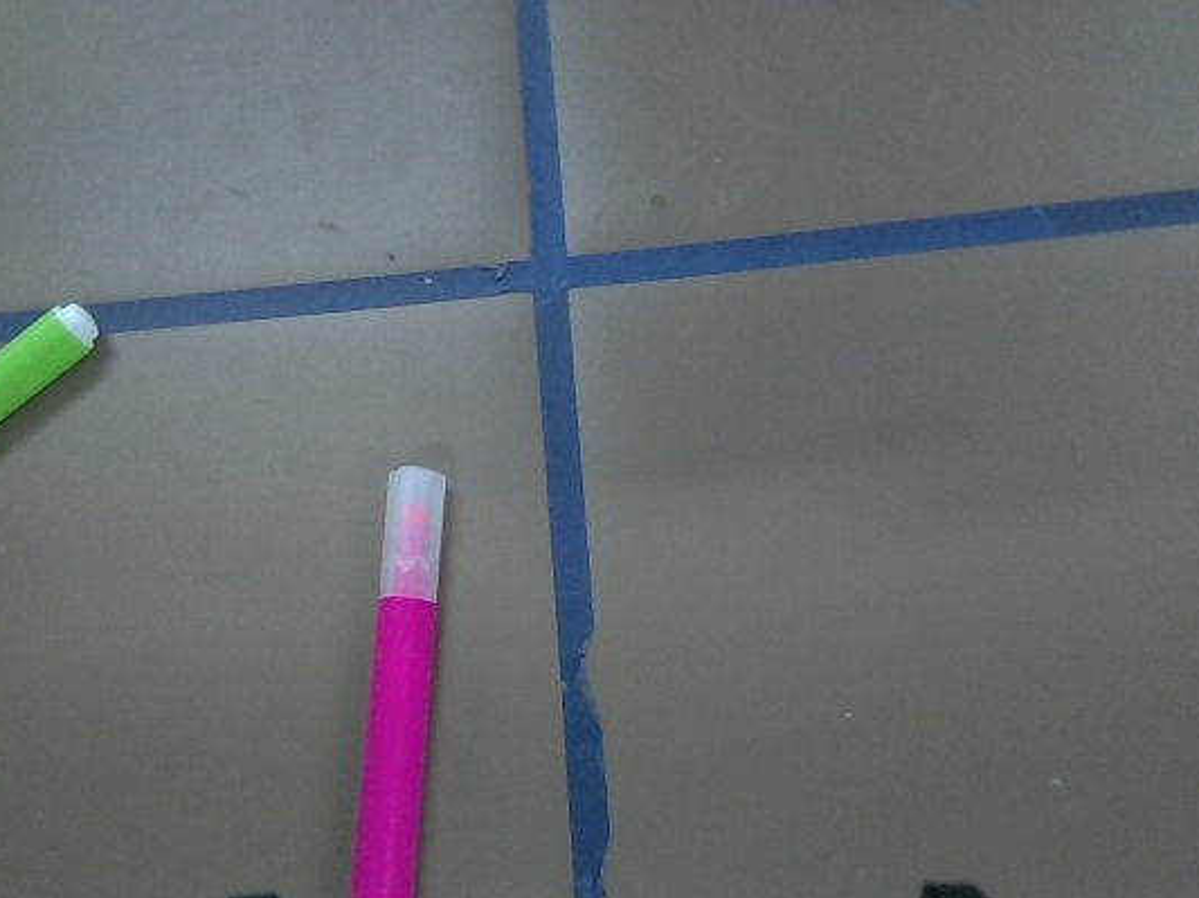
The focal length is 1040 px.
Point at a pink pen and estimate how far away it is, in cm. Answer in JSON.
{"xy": [394, 752], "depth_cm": 26.3}
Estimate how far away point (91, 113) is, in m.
0.33
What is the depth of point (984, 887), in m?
0.25
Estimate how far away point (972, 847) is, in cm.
25.2
